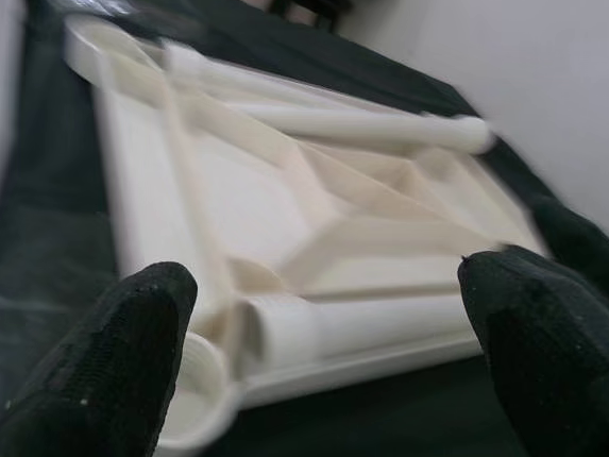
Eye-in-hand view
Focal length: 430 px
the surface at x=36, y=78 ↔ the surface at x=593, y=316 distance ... 17.1in
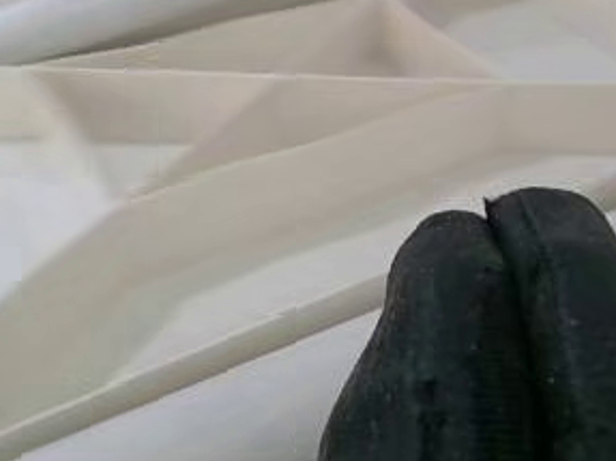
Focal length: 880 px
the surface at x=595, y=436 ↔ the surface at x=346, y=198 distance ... 10.3in
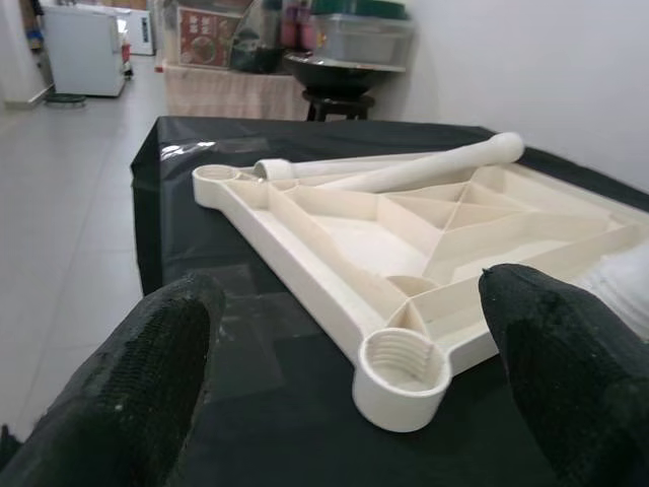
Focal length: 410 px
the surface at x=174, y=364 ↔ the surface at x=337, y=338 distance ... 9.4in
